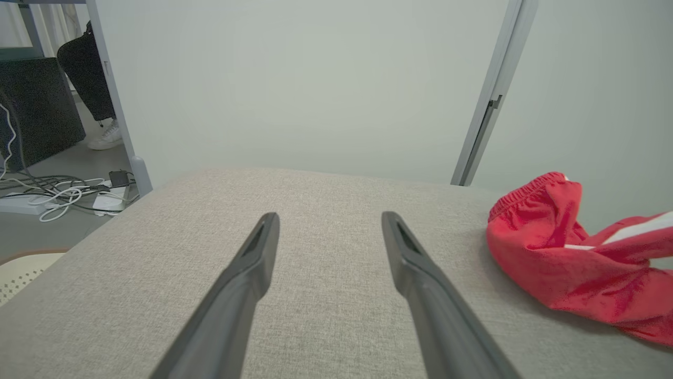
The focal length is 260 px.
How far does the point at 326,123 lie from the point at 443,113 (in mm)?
313

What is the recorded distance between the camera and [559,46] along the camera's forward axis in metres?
0.59

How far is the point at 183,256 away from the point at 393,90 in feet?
1.98

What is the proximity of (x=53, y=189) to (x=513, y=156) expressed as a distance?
171.6 cm

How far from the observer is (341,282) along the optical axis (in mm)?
241

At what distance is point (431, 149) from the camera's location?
2.389 ft

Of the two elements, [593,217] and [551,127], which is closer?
[551,127]

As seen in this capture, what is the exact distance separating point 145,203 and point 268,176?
7.09 inches

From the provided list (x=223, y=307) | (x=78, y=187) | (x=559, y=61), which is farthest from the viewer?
(x=78, y=187)

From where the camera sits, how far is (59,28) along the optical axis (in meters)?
1.93

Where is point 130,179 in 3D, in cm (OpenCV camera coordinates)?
(-90.5, -9.8, 110.8)

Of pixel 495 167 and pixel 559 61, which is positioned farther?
pixel 495 167

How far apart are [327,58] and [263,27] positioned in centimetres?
16.6

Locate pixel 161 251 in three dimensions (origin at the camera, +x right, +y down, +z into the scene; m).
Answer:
(-0.184, 0.053, 0.267)

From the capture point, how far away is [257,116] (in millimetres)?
703

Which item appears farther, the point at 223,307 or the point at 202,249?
the point at 202,249

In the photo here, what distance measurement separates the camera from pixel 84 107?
171.0cm

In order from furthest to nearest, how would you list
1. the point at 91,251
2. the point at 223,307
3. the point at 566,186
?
the point at 91,251 > the point at 566,186 > the point at 223,307

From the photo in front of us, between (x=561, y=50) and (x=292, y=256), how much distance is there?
2.619 feet

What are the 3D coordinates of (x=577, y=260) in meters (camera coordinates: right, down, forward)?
(0.190, 0.047, 0.196)

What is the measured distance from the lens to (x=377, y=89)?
0.66 metres

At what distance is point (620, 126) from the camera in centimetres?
66.8

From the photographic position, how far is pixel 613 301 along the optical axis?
7.75 inches
